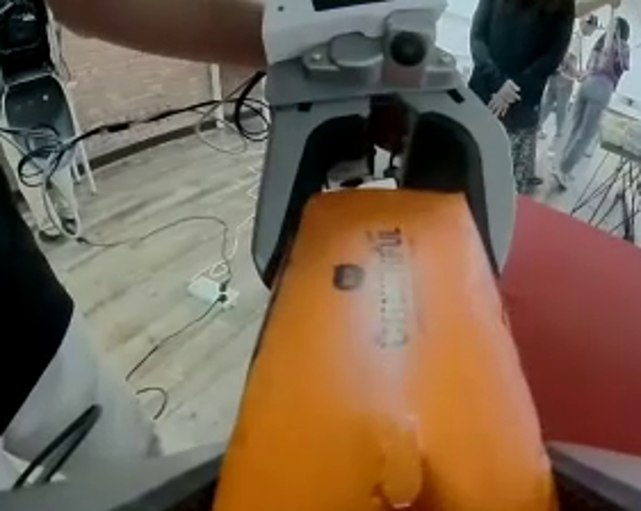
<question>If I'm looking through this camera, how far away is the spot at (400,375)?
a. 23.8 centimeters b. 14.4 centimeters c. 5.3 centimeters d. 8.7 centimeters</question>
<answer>d</answer>
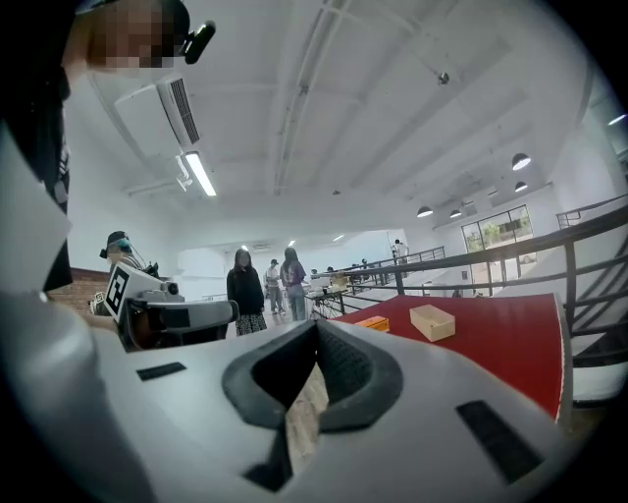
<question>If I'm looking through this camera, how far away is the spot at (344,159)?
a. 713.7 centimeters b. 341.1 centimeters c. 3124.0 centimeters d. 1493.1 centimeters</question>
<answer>b</answer>
